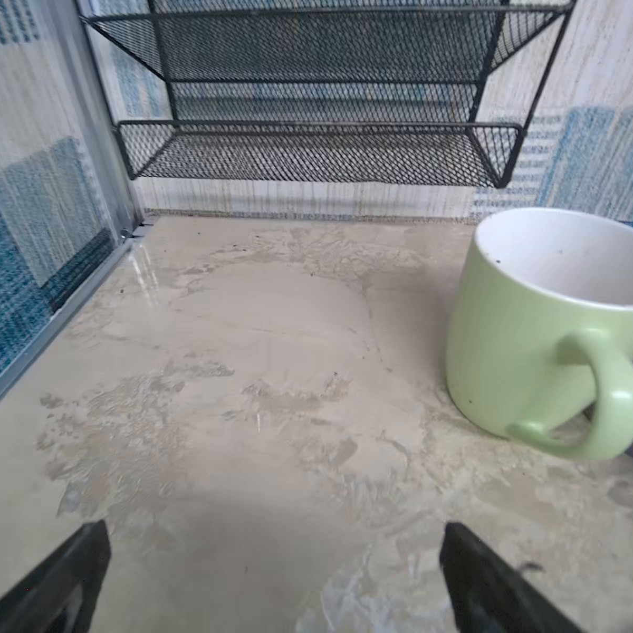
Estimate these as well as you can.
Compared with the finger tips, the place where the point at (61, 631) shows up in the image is lower.
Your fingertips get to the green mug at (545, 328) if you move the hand 12 centimeters right, 1 centimeter up and 7 centimeters forward.
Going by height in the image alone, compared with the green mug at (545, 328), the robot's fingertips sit lower.
